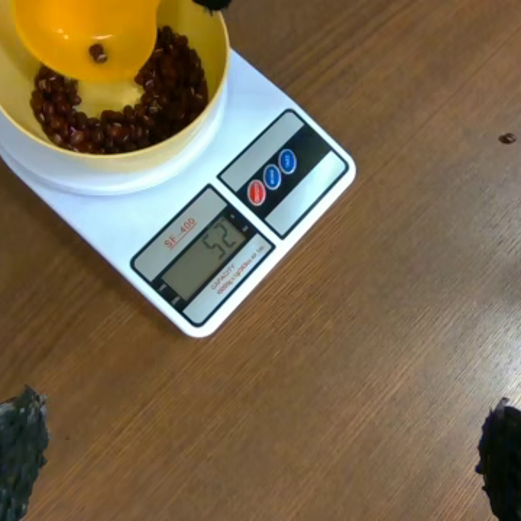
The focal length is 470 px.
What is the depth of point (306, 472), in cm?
27.3
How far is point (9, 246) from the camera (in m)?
0.286
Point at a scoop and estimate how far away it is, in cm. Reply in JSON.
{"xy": [62, 26], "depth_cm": 23.8}
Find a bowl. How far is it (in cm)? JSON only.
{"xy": [7, 62], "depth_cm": 23.9}
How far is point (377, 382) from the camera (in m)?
0.289
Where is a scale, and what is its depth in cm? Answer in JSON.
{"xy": [194, 223], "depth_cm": 27.9}
